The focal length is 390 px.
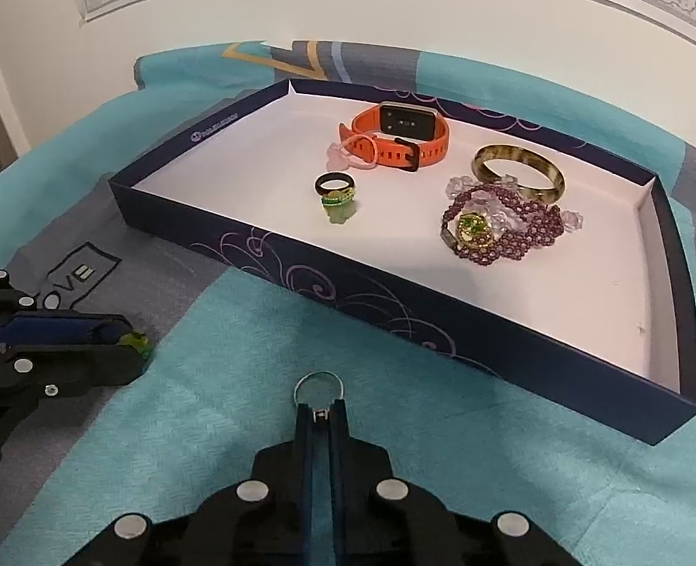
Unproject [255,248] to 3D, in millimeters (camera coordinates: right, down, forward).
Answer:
(-37, -15, 156)

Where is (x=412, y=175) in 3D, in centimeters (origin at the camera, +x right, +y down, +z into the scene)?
(4.0, -6.6, 22.9)

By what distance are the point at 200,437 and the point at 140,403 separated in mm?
32

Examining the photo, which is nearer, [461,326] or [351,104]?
[461,326]

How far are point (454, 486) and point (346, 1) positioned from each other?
41.1 cm

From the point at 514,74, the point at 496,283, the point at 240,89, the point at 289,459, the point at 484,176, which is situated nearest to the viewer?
the point at 289,459

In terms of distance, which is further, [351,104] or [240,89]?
[240,89]

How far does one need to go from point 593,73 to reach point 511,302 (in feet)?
0.841

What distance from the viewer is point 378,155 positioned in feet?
0.760

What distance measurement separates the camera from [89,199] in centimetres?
23.9

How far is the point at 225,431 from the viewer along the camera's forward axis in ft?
0.402

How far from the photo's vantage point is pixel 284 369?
0.459 ft

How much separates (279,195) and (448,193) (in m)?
0.096

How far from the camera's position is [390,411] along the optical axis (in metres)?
0.128

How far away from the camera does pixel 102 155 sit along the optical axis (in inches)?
11.63

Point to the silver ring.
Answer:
(318, 389)

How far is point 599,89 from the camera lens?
10.13 inches

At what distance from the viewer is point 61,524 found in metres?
0.091
